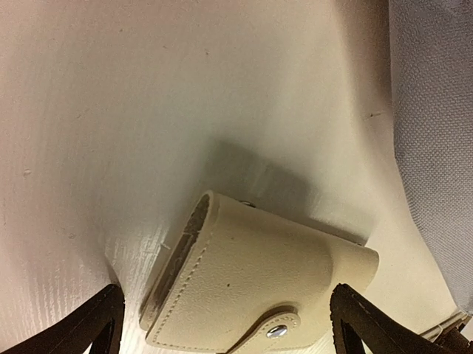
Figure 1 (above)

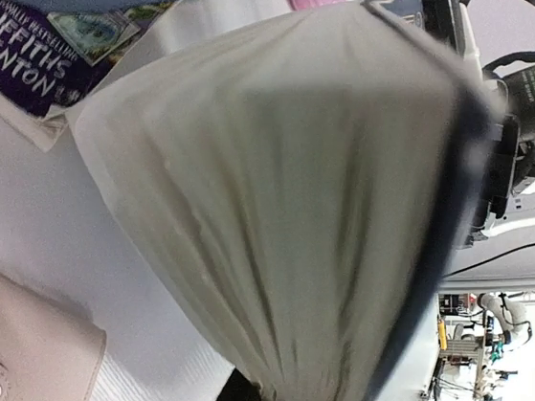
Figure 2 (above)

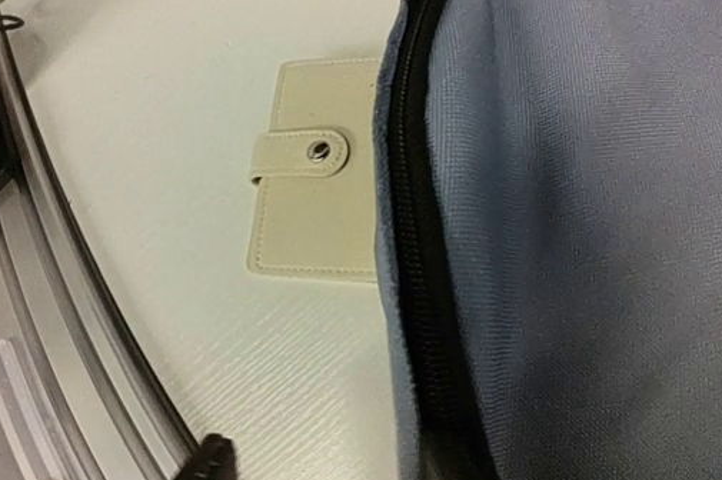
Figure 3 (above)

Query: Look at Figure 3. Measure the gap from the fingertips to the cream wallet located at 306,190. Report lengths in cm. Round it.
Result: 13
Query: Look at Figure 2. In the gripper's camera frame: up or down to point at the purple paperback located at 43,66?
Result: up
